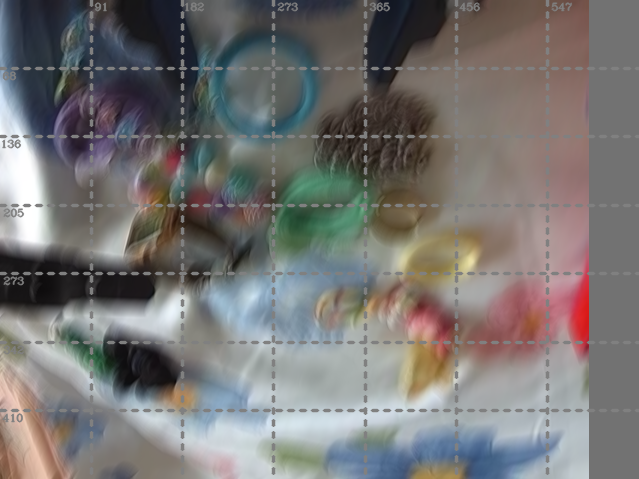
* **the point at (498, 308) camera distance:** 211 mm
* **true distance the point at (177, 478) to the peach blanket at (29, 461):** 533 mm
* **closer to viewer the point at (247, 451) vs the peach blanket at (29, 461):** The point at (247, 451)
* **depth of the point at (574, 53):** 107 mm
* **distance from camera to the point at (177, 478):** 565 mm
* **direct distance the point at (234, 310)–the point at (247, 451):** 308 mm
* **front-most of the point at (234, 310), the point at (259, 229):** The point at (259, 229)
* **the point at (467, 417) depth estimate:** 291 mm
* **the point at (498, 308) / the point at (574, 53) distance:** 151 mm
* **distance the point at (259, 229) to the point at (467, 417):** 250 mm
